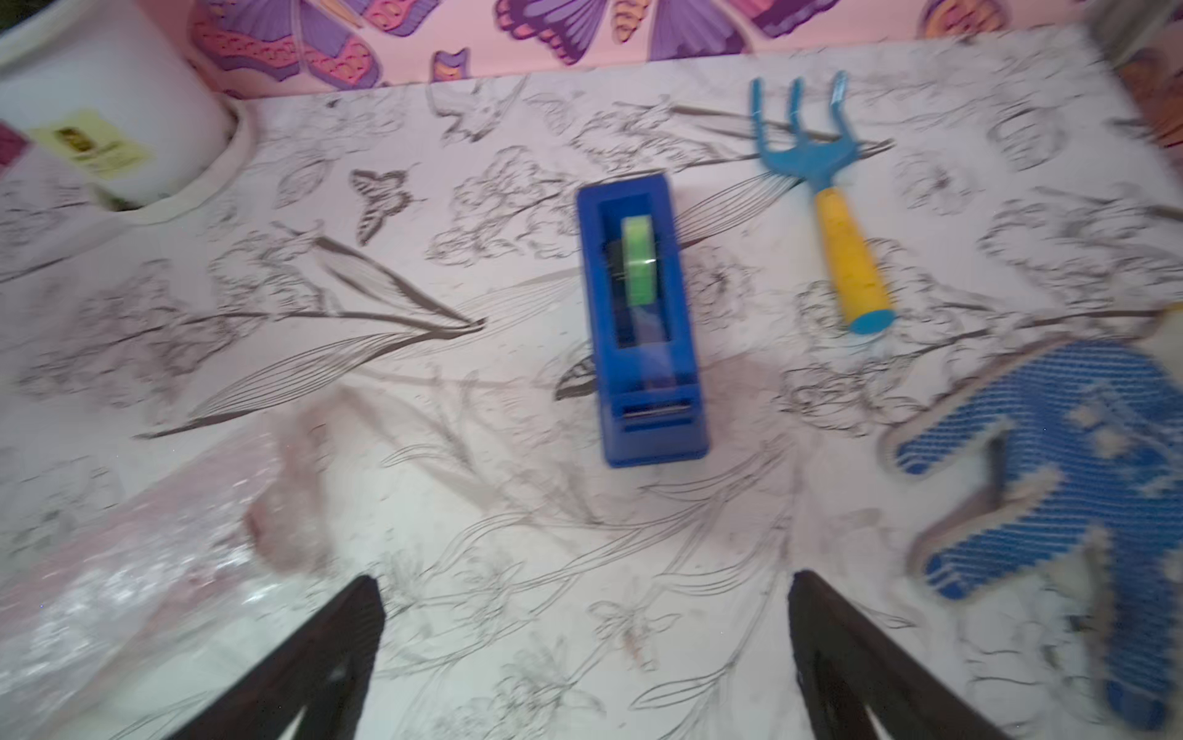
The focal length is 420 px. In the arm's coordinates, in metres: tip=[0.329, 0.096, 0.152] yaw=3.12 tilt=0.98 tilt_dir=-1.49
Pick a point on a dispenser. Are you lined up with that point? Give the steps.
Dispenser: at (645, 320)
Where the gripper would land if it went straight down: (624, 606)
Error right in the image ≈ 0.019 m
Error up in the image ≈ 0.129 m
Image right, in the arm's axes = (cos(yaw), sin(yaw)) = (cos(3.12), sin(3.12)) = (-1.000, 0.022)
Image up, in the arm's axes = (-sin(yaw), cos(yaw)) = (-0.022, -1.000)
Move = error right × image right + error up × image up = 0.019 × (-1.000, 0.022) + 0.129 × (-0.022, -1.000) = (-0.022, -0.129) m
Target = tip + move = (0.329, 0.096) + (-0.022, -0.129) = (0.307, -0.033) m
Distance to move = √((-0.022)² + (-0.129)²) = 0.131 m
Lined up (within 0.02 m)? 0.131 ≥ 0.02, so no
